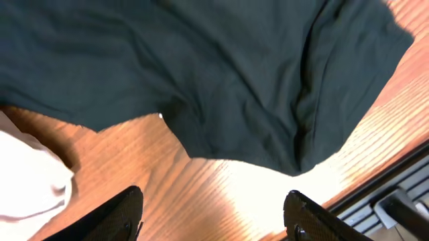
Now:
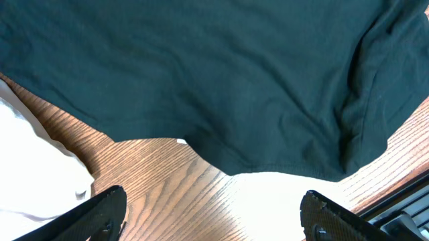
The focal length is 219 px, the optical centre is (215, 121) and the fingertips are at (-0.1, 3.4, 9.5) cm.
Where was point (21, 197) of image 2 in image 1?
out of view
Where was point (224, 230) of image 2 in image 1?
[217, 217]
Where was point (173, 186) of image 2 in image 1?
[160, 175]
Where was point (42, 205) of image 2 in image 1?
[18, 204]
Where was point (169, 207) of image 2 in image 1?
[158, 197]
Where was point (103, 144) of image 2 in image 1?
[80, 134]
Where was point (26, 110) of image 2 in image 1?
out of view
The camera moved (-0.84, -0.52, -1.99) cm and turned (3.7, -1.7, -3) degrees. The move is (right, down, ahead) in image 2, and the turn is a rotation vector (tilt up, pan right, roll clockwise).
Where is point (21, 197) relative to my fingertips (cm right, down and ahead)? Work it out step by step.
In image 1: out of view, so can't triangulate
Estimated depth ~ 22.2 cm
Right of the camera ~ -20.0 cm
Down from the camera ~ 7.9 cm
Offset = (right, down, depth) - fingertips = (-20.0, 7.9, 22.2) - (-0.1, 3.4, 9.5) = (-19.9, 4.5, 12.7) cm
Between the fingers? no
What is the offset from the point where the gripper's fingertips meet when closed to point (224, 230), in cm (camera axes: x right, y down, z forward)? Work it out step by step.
In image 1: (217, 217)
Lens distortion: small
Without the rotation = (217, 217) rotated by (-3.7, 1.7, 3) degrees = (218, 235)
Shift in x = 218 - 224 = -6 px, too small to triangulate
Estimated depth ~ 30.8 cm
Right of the camera ~ 1.4 cm
Down from the camera ~ 15.6 cm
Offset = (right, down, depth) - fingertips = (1.4, 15.6, 30.8) - (-0.1, 3.4, 9.5) = (1.5, 12.2, 21.3) cm
Between the fingers? no
